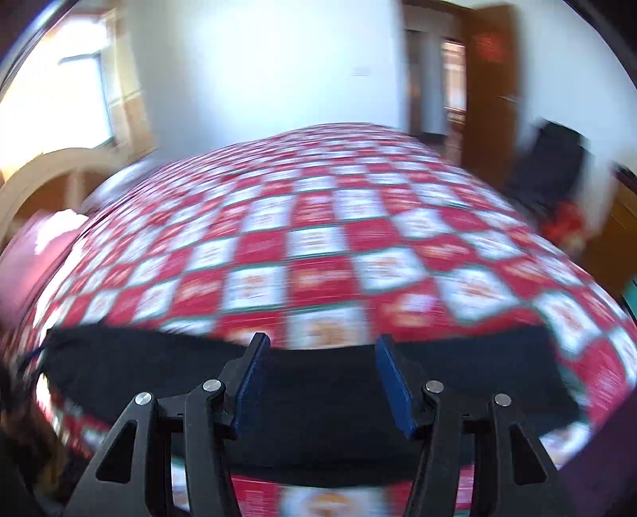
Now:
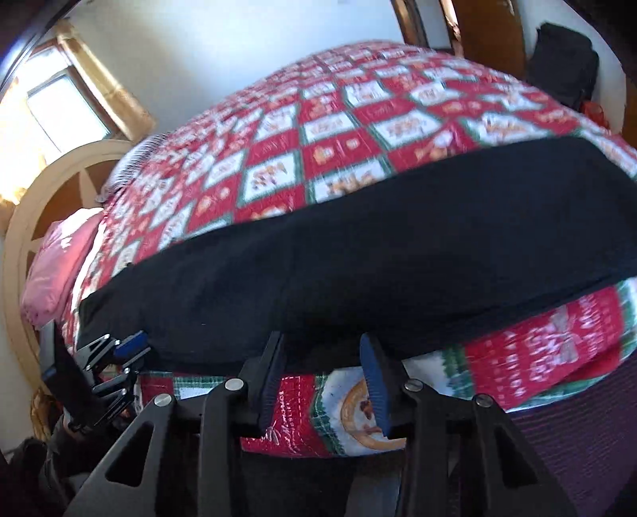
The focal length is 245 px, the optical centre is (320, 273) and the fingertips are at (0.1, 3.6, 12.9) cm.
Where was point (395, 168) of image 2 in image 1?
[369, 321]
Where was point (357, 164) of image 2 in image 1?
[335, 304]
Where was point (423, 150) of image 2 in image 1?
[397, 306]
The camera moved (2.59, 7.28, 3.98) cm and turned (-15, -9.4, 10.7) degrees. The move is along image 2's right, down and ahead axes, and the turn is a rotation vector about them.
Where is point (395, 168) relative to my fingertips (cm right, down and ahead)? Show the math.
Match in image 1: (369, 321)
Lens distortion: too large to triangulate
Depth ≈ 21.5 cm
Right of the camera ≈ 7.2 cm
Down from the camera ≈ -10.3 cm
From the fingertips = (right, down, depth) - fingertips = (7.2, -10.3, 21.5) - (0.1, 3.6, 12.9) = (7.1, -13.9, 8.6) cm
Between the fingers? no
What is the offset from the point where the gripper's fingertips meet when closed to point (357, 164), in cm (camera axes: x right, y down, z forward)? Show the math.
Match in image 1: (335, 304)
Lens distortion: too large to triangulate
Depth ≈ 24.6 cm
Right of the camera ≈ 4.0 cm
Down from the camera ≈ -11.9 cm
From the fingertips = (right, down, depth) - fingertips = (4.0, -11.9, 24.6) - (0.1, 3.6, 12.9) = (3.9, -15.5, 11.7) cm
Between the fingers? no
